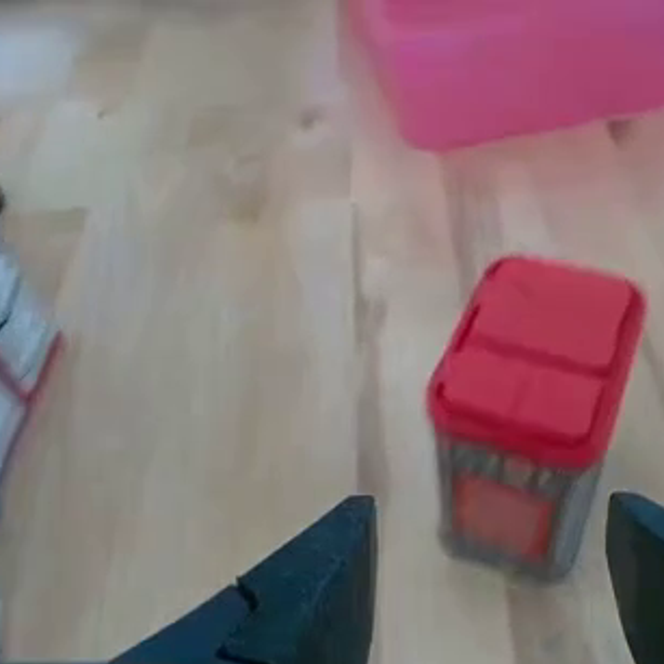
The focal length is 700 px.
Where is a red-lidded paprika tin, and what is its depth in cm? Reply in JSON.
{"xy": [526, 390], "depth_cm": 17.1}
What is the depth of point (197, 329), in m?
0.303
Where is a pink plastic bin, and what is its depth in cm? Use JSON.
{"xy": [500, 68], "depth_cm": 33.8}
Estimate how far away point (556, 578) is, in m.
0.225
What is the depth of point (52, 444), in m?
0.270
